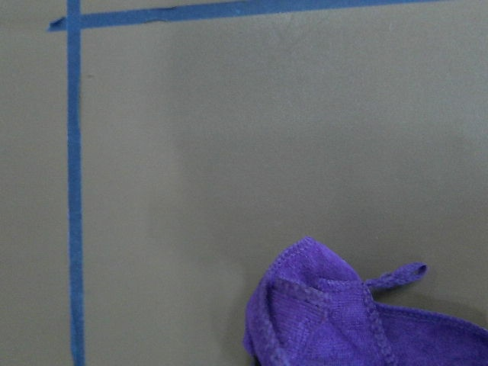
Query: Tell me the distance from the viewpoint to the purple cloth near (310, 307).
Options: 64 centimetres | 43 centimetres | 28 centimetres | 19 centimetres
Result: 19 centimetres
